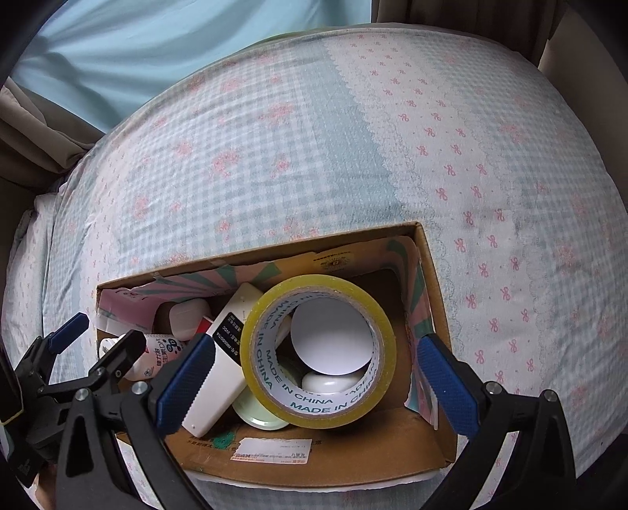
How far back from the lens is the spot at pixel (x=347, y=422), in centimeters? 12.3
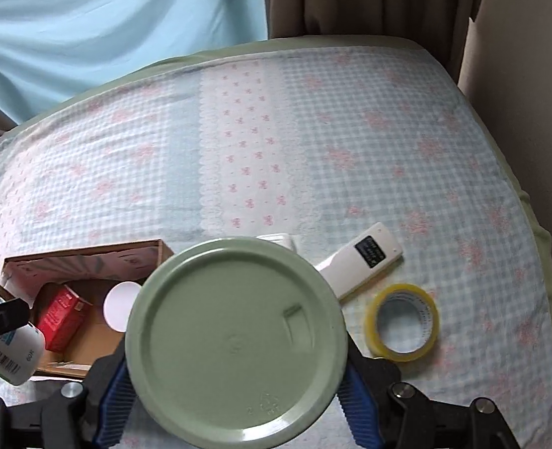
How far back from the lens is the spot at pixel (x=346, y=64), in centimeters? 60.1
